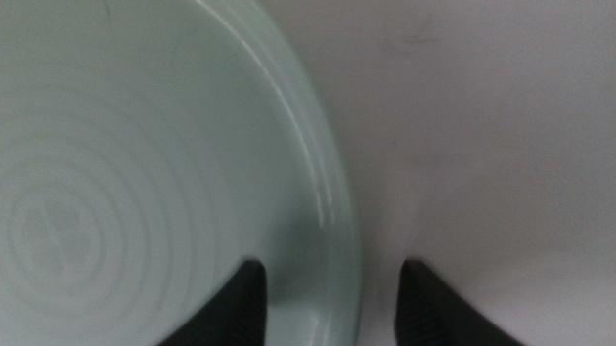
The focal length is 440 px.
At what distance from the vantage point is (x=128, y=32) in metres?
0.14

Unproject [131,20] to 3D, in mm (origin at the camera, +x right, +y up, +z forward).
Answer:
(-55, 48, 138)

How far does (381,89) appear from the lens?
0.383 ft

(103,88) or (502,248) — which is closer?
(502,248)

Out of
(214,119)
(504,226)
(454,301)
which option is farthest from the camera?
(214,119)

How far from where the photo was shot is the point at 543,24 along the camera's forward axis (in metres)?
0.11

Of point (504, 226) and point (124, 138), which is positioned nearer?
point (504, 226)

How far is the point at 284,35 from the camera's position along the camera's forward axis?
0.12 meters

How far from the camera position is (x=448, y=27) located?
112 mm

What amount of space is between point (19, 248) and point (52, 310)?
2.3 cm

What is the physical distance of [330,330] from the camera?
0.431 feet

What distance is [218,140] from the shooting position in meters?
0.14

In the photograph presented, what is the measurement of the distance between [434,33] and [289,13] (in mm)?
38

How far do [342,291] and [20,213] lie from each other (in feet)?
0.35

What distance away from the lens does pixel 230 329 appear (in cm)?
8.1

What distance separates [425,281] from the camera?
0.10m

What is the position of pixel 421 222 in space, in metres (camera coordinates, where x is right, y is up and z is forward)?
(0.030, -0.013, 0.119)

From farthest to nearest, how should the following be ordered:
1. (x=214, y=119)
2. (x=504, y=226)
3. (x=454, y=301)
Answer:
(x=214, y=119) > (x=504, y=226) > (x=454, y=301)

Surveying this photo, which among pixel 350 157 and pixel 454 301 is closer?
pixel 454 301

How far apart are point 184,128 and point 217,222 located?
1.24 inches

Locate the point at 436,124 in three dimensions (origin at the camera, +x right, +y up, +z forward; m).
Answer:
(0.033, 0.013, 0.115)

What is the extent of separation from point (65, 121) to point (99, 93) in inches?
0.59

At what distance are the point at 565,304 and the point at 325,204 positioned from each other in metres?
0.07
